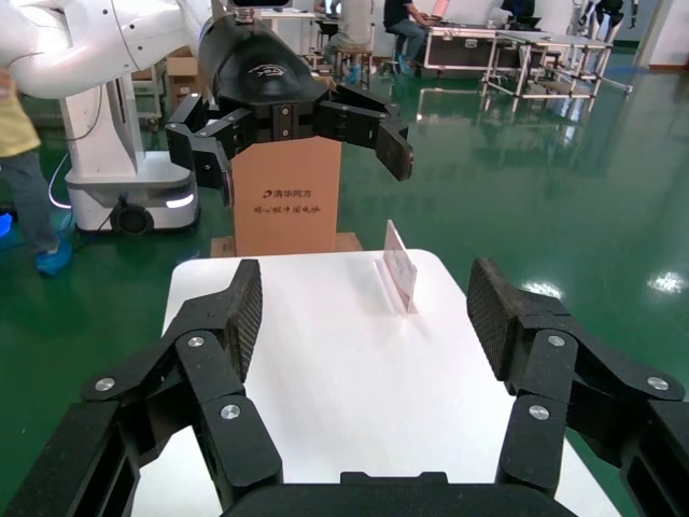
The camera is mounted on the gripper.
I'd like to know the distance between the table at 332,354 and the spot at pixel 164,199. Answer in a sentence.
A straight line from the table at 332,354 to the spot at pixel 164,199 would be 251 cm long.

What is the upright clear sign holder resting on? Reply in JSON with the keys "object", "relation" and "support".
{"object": "clear sign holder", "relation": "on", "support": "white table"}

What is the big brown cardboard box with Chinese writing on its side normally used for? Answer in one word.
Packaging

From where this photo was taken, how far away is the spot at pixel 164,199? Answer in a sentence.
Seen from the camera, the spot at pixel 164,199 lies at a depth of 299 cm.

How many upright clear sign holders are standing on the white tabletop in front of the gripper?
Just one

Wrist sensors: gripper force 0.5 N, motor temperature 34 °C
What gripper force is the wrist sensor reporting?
The gripper force is 0.5 N.

